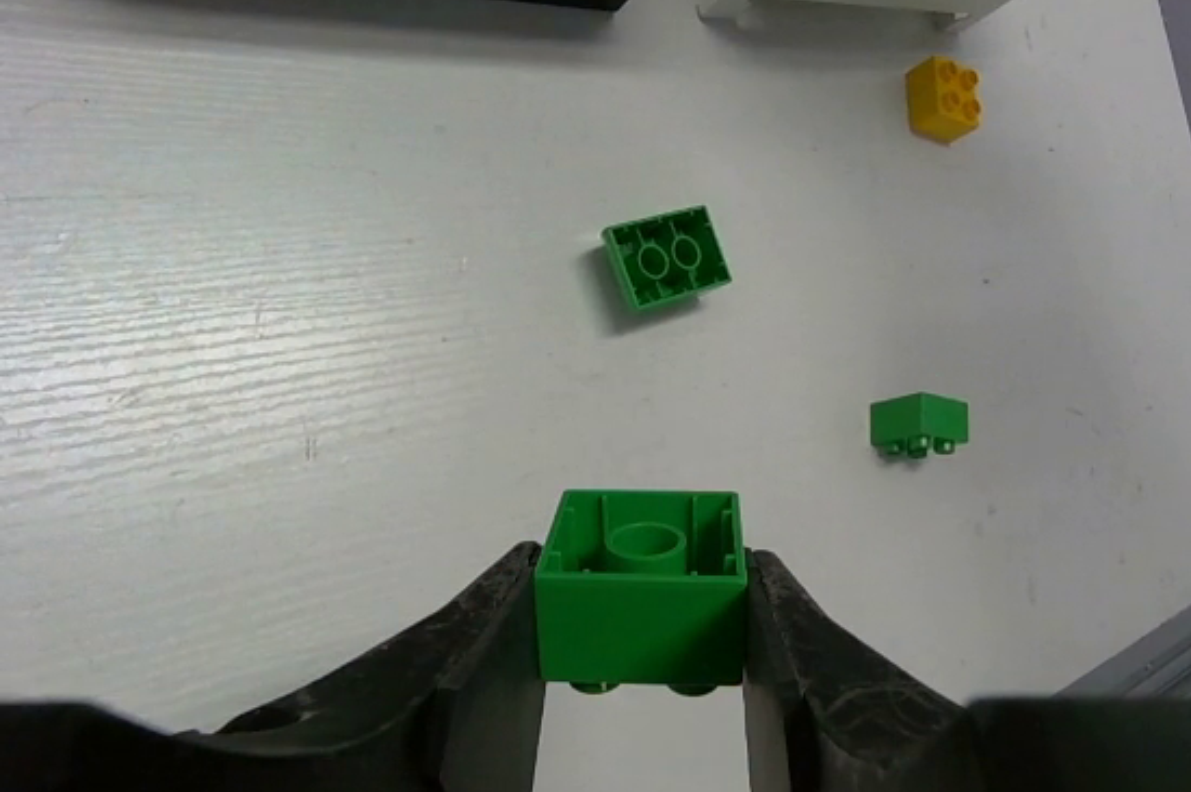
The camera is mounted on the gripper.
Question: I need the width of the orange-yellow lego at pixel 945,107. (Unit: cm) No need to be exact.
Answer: About 4 centimeters, judging by the image.

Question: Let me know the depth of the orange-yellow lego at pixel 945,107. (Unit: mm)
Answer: It's 427 millimeters away.

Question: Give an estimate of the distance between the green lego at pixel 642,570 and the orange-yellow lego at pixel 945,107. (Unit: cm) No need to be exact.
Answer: My estimate is 38 centimeters.

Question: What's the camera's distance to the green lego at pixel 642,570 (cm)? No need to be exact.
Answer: Depth: 14 centimeters.

